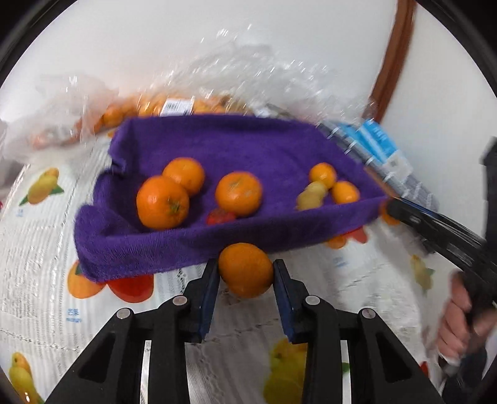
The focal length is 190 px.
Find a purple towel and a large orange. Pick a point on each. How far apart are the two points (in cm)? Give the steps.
Purple towel: pixel (114, 246), depth ≈ 9.7 cm
Large orange: pixel (239, 191), depth ≈ 15.8 cm
Difference across the image ≈ 8.5 cm
Depth difference = 15.8 - 9.7 = 6.1 cm
Distance = √(difference across the image² + depth difference²) = √(8.5² + 6.1²) = 10.5 cm
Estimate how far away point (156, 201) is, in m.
0.123
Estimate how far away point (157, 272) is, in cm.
12.8
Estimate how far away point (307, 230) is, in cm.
16.3
